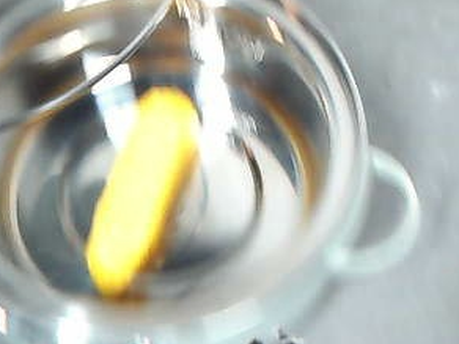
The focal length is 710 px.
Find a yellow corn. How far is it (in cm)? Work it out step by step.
Location: (151, 168)
Edge pixels: (102, 292), (181, 92)
Span in pixels = sqrt((181 - 102)^2 + (292 - 92)^2) = 215 px
Actual span ≈ 13.2 cm
Distance from the camera = focal length * actual span / span in pixels = 710 * 13.2 / 215 = 43.6 cm
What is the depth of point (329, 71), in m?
0.395
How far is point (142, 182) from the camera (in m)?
0.407
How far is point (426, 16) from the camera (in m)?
0.587
